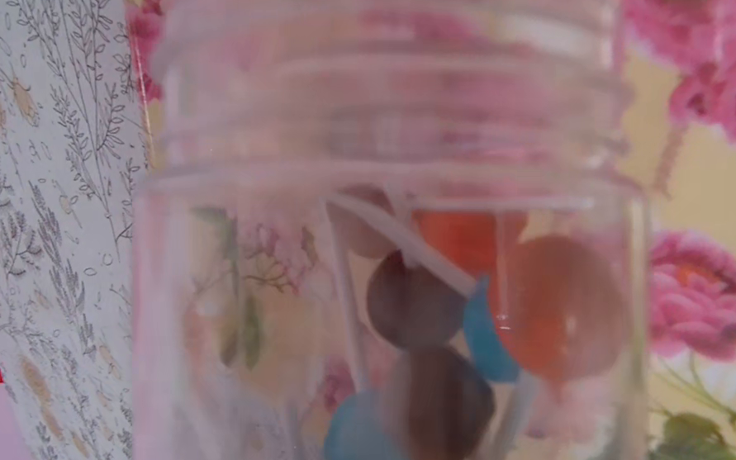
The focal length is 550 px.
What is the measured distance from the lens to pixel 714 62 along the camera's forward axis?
92mm

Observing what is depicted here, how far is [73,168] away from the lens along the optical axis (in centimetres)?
25.1

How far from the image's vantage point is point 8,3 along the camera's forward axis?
0.738 feet

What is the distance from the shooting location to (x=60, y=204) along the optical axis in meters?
0.273

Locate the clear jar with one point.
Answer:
[387,206]

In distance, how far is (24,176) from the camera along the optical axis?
0.931ft

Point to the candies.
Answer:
(431, 407)

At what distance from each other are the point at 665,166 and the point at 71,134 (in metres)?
0.228

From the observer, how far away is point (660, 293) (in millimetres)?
114

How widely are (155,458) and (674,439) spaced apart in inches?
4.55

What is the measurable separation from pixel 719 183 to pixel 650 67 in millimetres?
24

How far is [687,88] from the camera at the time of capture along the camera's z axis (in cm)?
9.6

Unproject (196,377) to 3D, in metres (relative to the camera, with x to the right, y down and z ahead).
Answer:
(-0.035, 0.028, 0.116)

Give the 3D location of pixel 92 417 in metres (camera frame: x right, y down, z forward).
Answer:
(-0.181, 0.115, 0.379)

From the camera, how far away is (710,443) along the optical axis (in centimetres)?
12.2
